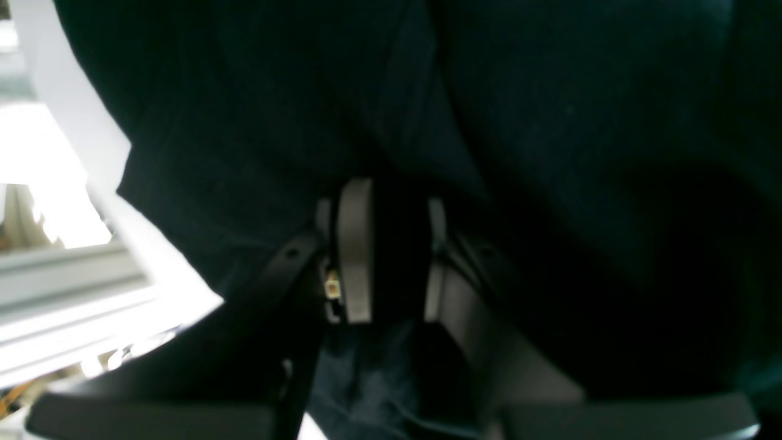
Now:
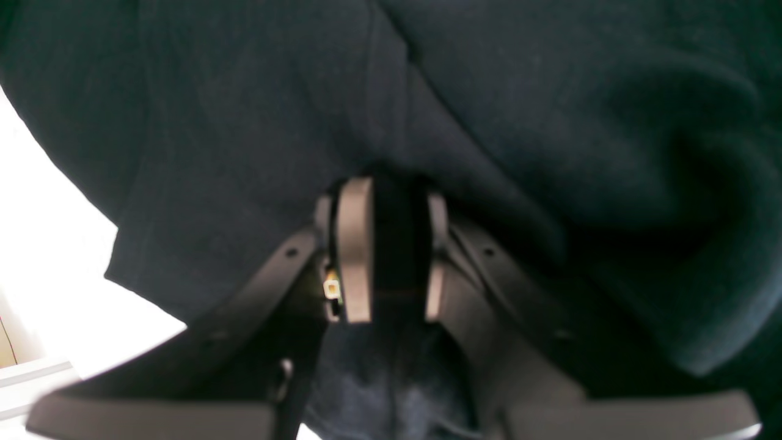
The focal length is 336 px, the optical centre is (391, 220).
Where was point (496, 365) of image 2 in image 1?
on the gripper
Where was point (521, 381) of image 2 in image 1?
on the gripper
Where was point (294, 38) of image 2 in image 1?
out of view
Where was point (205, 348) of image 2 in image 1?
on the gripper
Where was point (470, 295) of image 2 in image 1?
on the gripper
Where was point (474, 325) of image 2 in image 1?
on the gripper
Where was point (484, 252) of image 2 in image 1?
on the gripper
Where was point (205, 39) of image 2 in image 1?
out of view
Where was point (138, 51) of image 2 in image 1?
out of view
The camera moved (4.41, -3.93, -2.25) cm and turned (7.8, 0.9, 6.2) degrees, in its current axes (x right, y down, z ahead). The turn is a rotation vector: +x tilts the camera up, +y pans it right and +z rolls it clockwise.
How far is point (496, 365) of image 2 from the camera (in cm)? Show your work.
Match in image 1: it moves with the camera, so can't triangulate
Depth ≈ 6.9 cm
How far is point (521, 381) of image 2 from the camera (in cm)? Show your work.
Match in image 1: it moves with the camera, so can't triangulate
Depth ≈ 5.9 cm
